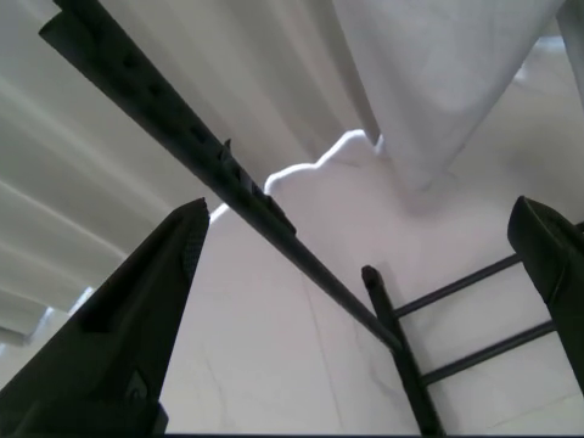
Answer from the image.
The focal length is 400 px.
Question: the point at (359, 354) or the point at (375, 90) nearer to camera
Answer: the point at (375, 90)

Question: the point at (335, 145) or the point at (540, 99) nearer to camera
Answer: the point at (540, 99)

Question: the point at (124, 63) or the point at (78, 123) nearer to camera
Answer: the point at (124, 63)

